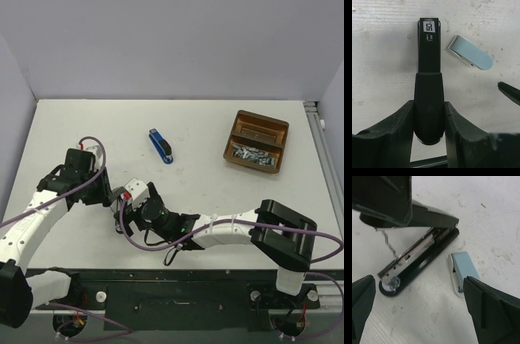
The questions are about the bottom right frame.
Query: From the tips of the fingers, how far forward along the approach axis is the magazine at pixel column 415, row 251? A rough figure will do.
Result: 8 cm
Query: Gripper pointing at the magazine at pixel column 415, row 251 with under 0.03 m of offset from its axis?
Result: nope
